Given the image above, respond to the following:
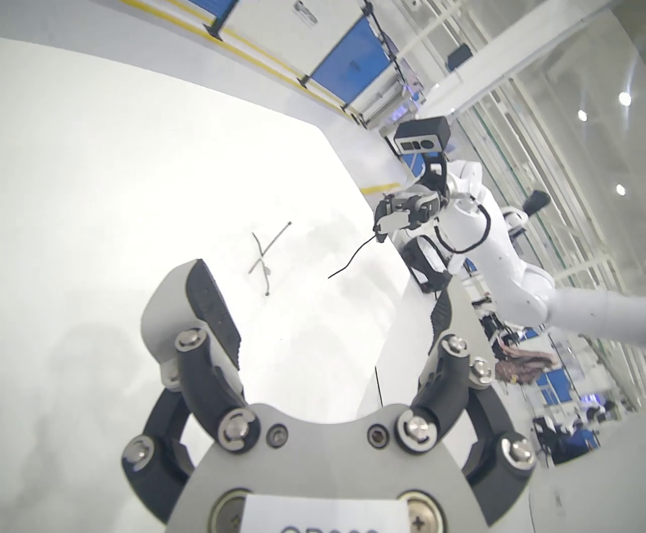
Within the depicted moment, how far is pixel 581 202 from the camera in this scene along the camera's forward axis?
3.921 metres

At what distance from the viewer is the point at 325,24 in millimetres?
2402

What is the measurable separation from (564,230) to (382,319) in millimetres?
5641

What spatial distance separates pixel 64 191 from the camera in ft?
0.649

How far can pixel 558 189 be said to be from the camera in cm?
402.7

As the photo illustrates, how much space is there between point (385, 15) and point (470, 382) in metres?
5.635

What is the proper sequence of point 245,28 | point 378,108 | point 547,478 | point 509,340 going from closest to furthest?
point 547,478, point 245,28, point 509,340, point 378,108

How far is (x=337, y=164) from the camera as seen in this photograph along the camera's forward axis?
2.566 ft

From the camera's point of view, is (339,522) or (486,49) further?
(486,49)

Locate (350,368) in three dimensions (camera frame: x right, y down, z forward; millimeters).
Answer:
(35, 159, 372)

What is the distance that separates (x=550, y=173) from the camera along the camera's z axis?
400.7 cm

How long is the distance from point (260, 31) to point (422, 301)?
3.247 metres

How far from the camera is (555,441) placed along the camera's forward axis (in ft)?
10.249

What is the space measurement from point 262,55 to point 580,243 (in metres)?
5.846

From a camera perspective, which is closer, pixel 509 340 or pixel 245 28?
pixel 245 28

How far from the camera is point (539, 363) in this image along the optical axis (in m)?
2.121

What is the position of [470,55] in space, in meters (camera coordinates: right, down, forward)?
(2.344, -3.490, 3.720)

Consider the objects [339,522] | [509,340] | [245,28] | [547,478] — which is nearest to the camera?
[339,522]

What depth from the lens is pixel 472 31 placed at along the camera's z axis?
3702 mm

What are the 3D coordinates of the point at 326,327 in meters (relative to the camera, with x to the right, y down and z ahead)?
(-0.001, 0.095, 0.378)

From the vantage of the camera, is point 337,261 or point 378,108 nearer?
point 337,261

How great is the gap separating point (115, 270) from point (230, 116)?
385 mm

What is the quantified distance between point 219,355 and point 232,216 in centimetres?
29.8
